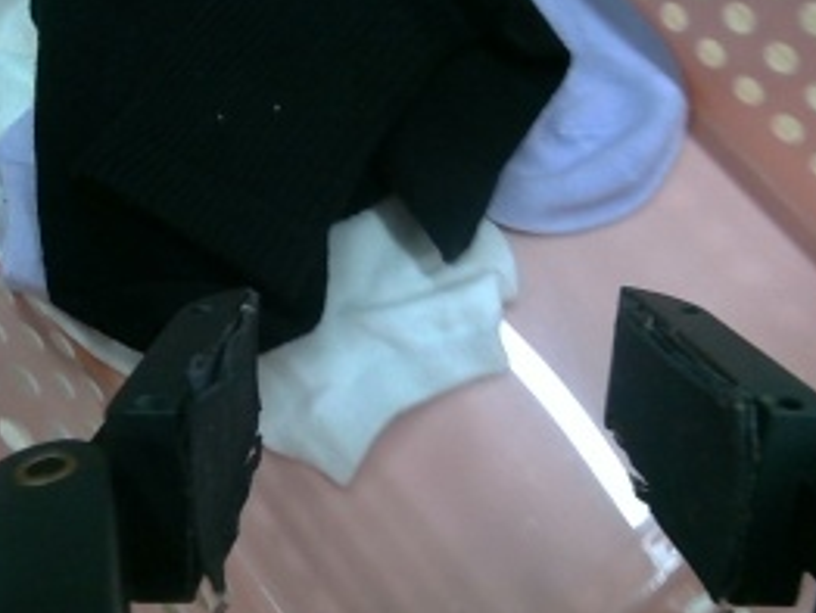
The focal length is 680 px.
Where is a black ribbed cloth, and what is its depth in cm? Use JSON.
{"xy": [297, 73], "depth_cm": 18.3}
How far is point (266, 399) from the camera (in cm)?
19.3
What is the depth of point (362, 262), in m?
0.199
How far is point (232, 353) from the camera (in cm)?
8.5
